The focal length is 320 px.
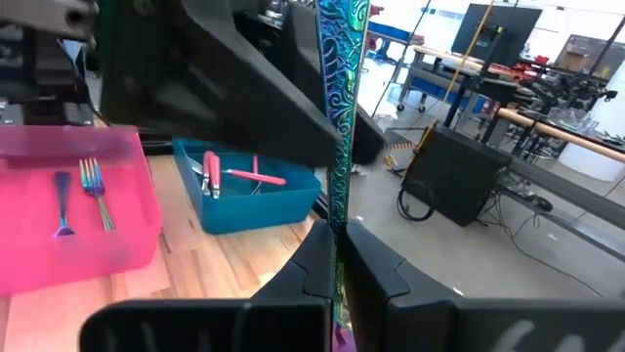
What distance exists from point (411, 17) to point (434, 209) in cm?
359.2

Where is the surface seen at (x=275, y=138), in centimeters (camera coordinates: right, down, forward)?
(-1.0, -1.1, 9.2)

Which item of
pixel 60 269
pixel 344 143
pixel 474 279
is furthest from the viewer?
pixel 474 279

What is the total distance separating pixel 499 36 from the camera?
96.25 inches

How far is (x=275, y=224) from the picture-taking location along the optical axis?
1.589 ft

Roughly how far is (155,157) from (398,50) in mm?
4973

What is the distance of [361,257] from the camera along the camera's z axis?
0.076 meters

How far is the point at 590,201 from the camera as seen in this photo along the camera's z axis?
1.997 m

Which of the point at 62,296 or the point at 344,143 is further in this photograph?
the point at 62,296

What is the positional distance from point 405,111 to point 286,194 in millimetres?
4473

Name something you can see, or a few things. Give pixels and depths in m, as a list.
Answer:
- slim teal-blue patterned utensil (340, 88): 0.085 m

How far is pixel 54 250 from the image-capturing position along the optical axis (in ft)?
0.950

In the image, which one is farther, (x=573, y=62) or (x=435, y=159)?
(x=573, y=62)

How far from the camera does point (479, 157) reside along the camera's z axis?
2.148m

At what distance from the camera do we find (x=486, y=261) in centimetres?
202.6

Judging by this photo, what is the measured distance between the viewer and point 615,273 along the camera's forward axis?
2.289 m

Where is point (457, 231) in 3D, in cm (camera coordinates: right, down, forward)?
(106.0, 38.6, 226.0)

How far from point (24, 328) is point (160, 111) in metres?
0.304
